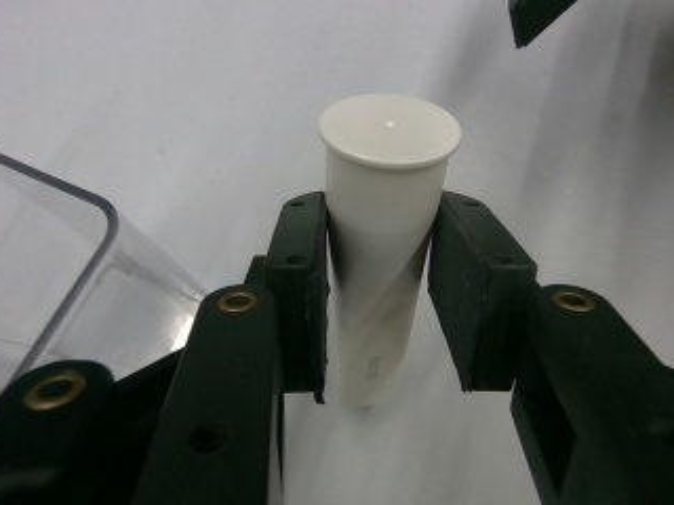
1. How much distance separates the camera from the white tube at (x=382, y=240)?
89 millimeters
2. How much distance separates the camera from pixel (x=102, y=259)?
182 millimeters
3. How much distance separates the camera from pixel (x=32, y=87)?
218 millimeters
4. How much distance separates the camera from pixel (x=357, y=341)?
120 millimeters
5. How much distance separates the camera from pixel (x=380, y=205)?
83 millimeters
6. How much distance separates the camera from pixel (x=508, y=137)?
189 millimeters
